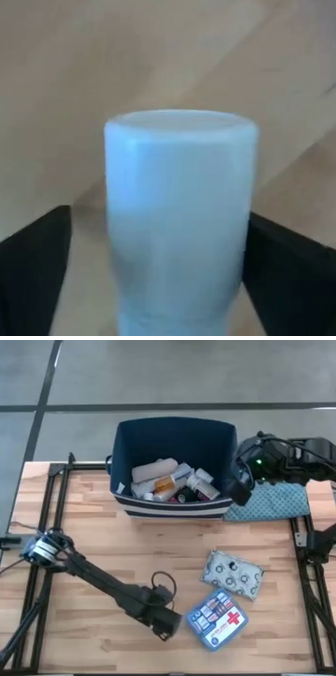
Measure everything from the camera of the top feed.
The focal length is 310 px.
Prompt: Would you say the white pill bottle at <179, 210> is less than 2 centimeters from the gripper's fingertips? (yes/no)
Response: no

